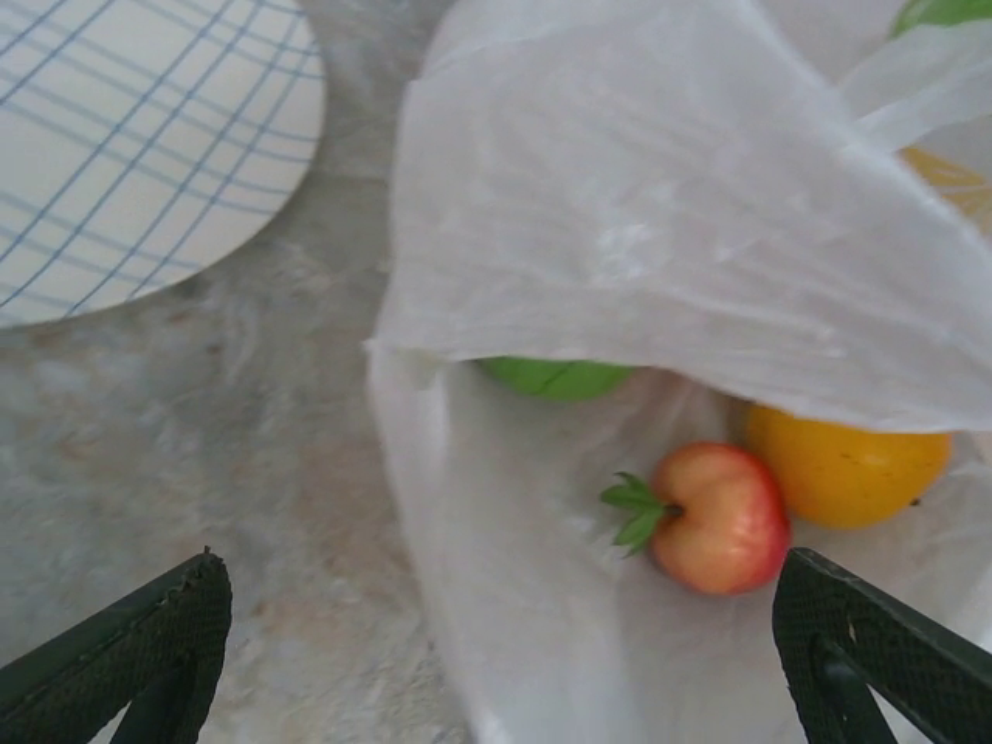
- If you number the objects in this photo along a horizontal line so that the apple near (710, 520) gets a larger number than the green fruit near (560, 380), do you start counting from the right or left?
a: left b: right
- a
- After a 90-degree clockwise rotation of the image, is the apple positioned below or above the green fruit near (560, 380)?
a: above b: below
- b
